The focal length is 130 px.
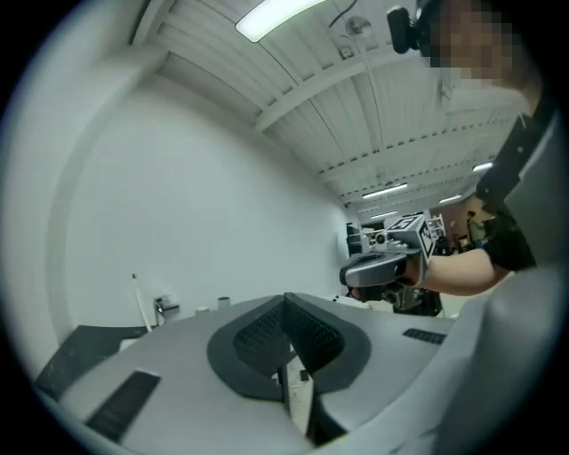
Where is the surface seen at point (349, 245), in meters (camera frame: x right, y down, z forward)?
(1.555, 0.441, 3.005)

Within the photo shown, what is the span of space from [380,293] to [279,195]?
1.614 m

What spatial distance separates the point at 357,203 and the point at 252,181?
4502 mm

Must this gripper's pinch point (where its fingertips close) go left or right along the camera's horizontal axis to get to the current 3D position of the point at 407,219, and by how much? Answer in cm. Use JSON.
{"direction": "right", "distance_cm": 22.1}

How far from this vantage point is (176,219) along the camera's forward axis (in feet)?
2.448

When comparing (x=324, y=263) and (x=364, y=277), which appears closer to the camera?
(x=364, y=277)

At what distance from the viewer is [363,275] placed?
16.0 cm

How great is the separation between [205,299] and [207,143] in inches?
50.51

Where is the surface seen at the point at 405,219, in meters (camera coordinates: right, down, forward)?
(0.231, -0.016, 0.205)

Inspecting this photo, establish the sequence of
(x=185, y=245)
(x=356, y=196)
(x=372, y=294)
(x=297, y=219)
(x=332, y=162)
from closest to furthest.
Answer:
(x=372, y=294)
(x=185, y=245)
(x=297, y=219)
(x=332, y=162)
(x=356, y=196)

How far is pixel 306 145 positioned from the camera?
2137 mm

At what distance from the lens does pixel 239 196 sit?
119.9 centimetres

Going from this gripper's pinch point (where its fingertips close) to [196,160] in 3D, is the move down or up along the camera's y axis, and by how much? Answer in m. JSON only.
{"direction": "up", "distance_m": 0.597}

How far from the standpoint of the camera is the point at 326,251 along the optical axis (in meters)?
2.494

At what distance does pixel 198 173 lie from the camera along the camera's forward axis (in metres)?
0.912

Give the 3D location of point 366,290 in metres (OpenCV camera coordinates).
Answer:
(0.132, 0.102, 0.185)

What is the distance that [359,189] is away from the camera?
3.837 metres

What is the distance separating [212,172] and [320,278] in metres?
2.085

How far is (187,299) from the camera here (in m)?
0.689

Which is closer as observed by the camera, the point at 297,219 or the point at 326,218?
the point at 297,219

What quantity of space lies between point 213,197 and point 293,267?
118.4 centimetres

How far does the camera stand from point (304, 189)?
2301 mm

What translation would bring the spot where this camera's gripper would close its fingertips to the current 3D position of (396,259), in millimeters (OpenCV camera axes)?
(150, -7, 45)

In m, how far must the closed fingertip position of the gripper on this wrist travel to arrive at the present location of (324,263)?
2.408

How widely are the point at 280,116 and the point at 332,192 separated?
265.6 cm

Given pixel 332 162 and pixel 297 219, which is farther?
pixel 332 162

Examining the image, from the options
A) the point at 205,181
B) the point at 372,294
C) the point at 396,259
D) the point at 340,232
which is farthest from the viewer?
the point at 340,232
